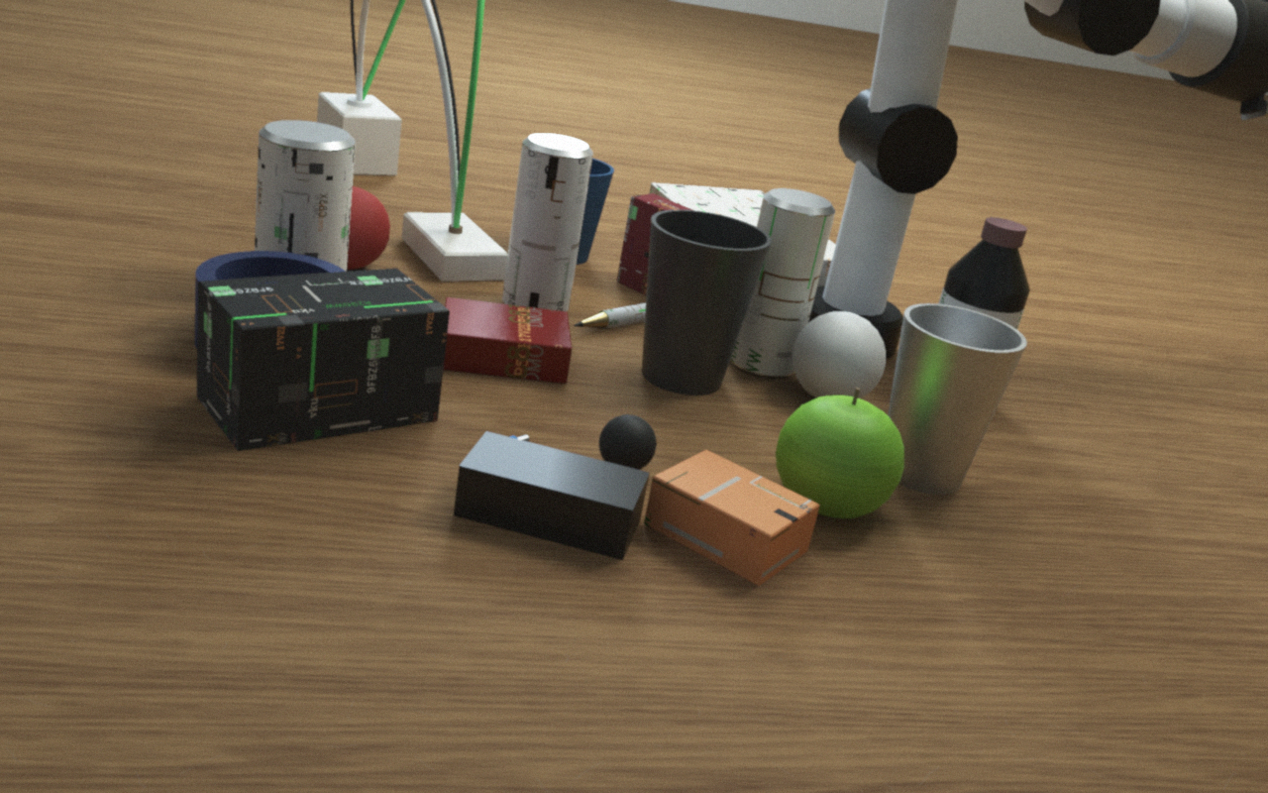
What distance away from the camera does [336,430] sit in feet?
2.300

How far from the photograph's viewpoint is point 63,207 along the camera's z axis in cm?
97.1

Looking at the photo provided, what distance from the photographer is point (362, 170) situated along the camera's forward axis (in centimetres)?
119.0

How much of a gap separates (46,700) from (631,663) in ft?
0.808

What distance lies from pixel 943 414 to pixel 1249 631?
0.685 feet

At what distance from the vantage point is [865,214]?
92.5 centimetres

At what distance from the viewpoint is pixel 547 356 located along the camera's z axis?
81.4 centimetres

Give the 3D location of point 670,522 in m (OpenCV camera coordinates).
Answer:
(0.020, 0.070, 0.659)

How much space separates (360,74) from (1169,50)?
0.729m

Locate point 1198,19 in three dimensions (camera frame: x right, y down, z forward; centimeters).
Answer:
(41.8, -27.9, 88.3)

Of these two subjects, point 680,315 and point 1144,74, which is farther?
point 1144,74

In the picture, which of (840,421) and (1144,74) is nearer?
(840,421)

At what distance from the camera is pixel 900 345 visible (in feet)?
2.470

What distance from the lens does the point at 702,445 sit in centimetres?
77.5

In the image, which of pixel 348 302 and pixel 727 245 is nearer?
pixel 348 302

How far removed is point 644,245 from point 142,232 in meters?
0.404

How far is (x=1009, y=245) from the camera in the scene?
85.3cm
